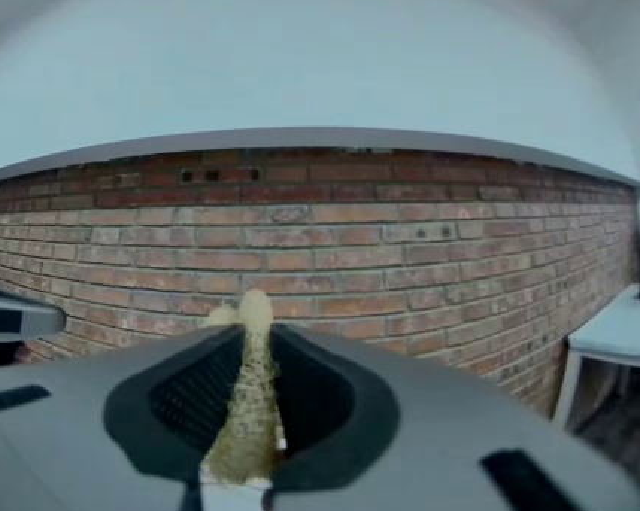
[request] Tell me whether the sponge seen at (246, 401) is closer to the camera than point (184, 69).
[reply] yep
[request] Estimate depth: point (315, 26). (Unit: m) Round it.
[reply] 0.46
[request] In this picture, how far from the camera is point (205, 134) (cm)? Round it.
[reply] 41
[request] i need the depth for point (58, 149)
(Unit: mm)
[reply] 310
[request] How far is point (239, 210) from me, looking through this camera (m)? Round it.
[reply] 0.54
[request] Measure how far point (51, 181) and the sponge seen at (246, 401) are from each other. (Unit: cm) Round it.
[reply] 100
